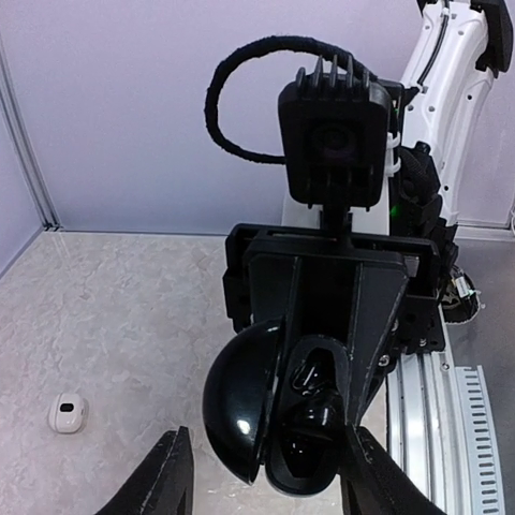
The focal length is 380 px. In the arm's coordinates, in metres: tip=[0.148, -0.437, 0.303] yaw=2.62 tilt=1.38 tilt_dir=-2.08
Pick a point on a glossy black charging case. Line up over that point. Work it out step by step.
Glossy black charging case: pixel (238, 412)
Where the gripper would land: (264, 445)
Offset right in the image: about -0.005 m
Offset up in the image: about 0.002 m
Image right, in the arm's axes = (cos(yaw), sin(yaw)) = (cos(2.62), sin(2.62)) = (-0.867, 0.498)
Image up, in the arm's axes = (-sin(yaw), cos(yaw)) = (-0.498, -0.867)
Move = offset right * image right + offset up * image up = -0.005 * (-0.867, 0.498) + 0.002 * (-0.498, -0.867) = (0.003, -0.004) m
New position = tip + move = (0.148, -0.437) + (0.003, -0.004) = (0.151, -0.441) m
Length of the move = sqrt(0.003^2 + (-0.004)^2) = 0.005 m
Lined up before moving (within 0.02 m)? 0.005 < 0.02, so yes
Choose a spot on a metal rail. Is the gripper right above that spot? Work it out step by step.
Metal rail: pixel (441, 430)
Where the gripper would land: (264, 445)
Offset right in the image: about 0.177 m
Offset up in the image: about 0.123 m
Image right, in the arm's axes = (cos(yaw), sin(yaw)) = (cos(2.62), sin(2.62)) = (-0.867, 0.498)
Image up, in the arm's axes = (-sin(yaw), cos(yaw)) = (-0.498, -0.867)
Move = offset right * image right + offset up * image up = 0.177 * (-0.867, 0.498) + 0.123 * (-0.498, -0.867) = (-0.215, -0.018) m
New position = tip + move = (0.148, -0.437) + (-0.215, -0.018) = (-0.067, -0.455) m
Length of the move = sqrt((-0.215)^2 + (-0.018)^2) = 0.216 m
Lined up (within 0.02 m)? 0.216 >= 0.02, so no
